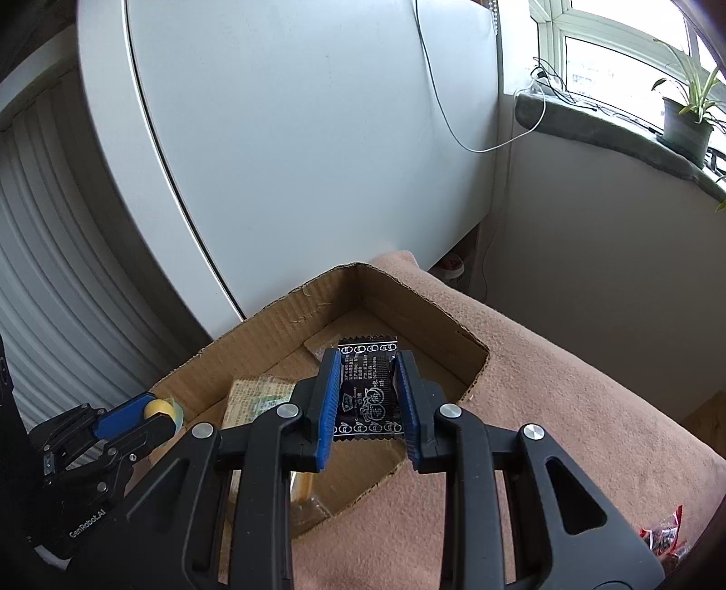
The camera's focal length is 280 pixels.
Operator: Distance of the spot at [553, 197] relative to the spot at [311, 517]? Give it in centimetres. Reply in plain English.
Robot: Somewhere around 69 centimetres.
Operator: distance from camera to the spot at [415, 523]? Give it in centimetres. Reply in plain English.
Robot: About 15 centimetres from the camera.
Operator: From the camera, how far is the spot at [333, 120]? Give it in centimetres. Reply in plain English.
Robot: Roughly 24 centimetres.
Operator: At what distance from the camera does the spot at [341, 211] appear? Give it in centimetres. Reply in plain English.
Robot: Approximately 31 centimetres.
